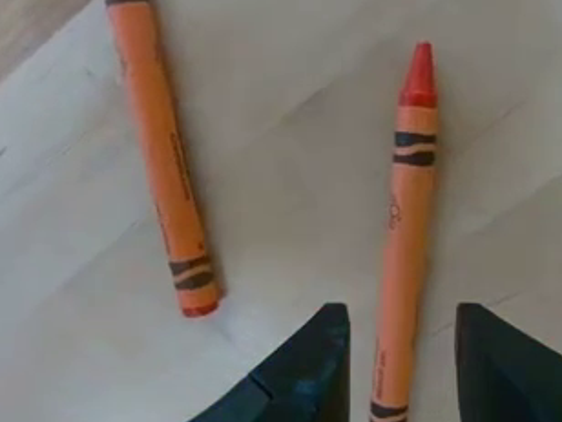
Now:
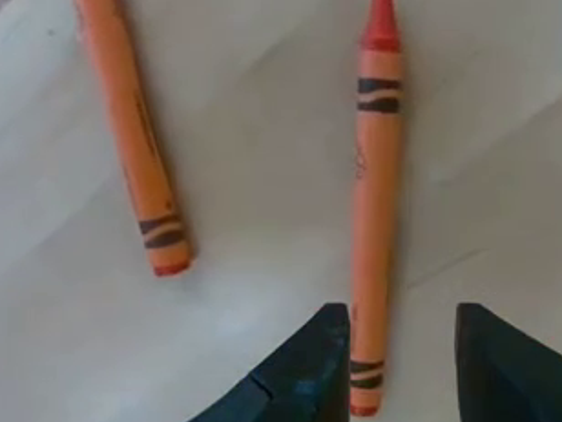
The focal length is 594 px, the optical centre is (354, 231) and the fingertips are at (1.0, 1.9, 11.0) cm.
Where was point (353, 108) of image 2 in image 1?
[388, 161]
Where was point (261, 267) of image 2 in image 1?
[289, 311]
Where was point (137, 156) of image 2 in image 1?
[171, 196]
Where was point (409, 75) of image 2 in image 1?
[444, 130]
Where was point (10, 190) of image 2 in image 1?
[40, 225]
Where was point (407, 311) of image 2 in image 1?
[432, 357]
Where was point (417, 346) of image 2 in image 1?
[440, 391]
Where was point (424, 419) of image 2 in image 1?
out of view
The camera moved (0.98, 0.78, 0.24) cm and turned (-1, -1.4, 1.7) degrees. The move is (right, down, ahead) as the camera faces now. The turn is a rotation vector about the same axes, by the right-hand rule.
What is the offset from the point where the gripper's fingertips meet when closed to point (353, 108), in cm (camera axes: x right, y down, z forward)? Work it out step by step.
Same point in image 1: (388, 161)
Lens distortion: small
With the camera's turn undone = (388, 161) rotated by (1, 1.4, -1.7) degrees = (400, 149)
Shift in x = 400 - 353 = 47 px
Pixels from centre = 400 - 354 = 46 px
Depth = (focal length * move right - pixels from centre * move ahead) / shift = (594 * 0.98 - 46 * 0.24) / 47 = (582.12 - 11.04) / 47 = 571.08 / 47 = 12.2 cm
Right of the camera = (x - centre x) * depth / focal length = (353 - 354) * 12.2 / 594 = 0.0 cm
Down from the camera = (y - centre y) * depth / focal length = (108 - 231) * 12.2 / 594 = -2.5 cm
From the fingertips = (right, down, depth) - fingertips = (0.0, -2.5, 12.2) - (1.0, 1.9, 11.0) = (-1.0, -4.4, 1.2) cm
Between the fingers? no
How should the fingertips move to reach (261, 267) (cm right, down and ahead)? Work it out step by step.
Same point in image 1: (289, 311)
Lens distortion: small
With the camera's turn undone = (289, 311) rotated by (1, 1.4, -1.7) degrees = (306, 302)
Shift in x = 306 - 261 = 45 px
Pixels from centre = 306 - 354 = -48 px
Depth = (focal length * move right - pixels from centre * move ahead) / shift = (594 * 0.98 - (-48) * 0.24) / 45 = (582.12 - (-11.52)) / 45 = 593.64 / 45 = 13.2 cm
Right of the camera = (x - centre x) * depth / focal length = (261 - 354) * 13.2 / 594 = -2.1 cm
Down from the camera = (y - centre y) * depth / focal length = (267 - 231) * 13.2 / 594 = 0.8 cm
From the fingertips = (right, down, depth) - fingertips = (-2.1, 0.8, 13.2) - (1.0, 1.9, 11.0) = (-3.1, -1.1, 2.2) cm
Between the fingers? no
